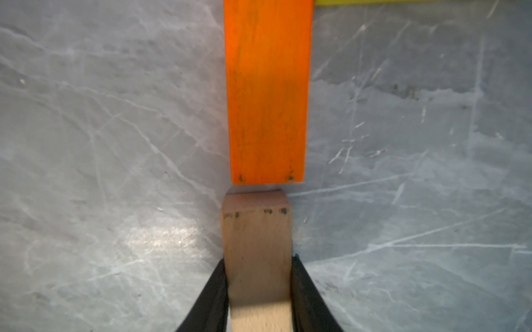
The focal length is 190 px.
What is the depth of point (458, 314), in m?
0.121
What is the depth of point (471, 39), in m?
0.081
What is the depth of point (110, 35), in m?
0.071
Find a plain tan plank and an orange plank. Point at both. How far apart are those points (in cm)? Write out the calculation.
Plain tan plank: at (255, 215), depth ≈ 7.4 cm
Orange plank: at (268, 26), depth ≈ 6.1 cm
Gap in the image plane ≈ 6.1 cm
Depth gap = 7.4 - 6.1 = 1.3 cm
Straight-line distance = sqrt(gap in the image plane^2 + depth gap^2) = sqrt(6.1^2 + 1.3^2) = 6.2 cm
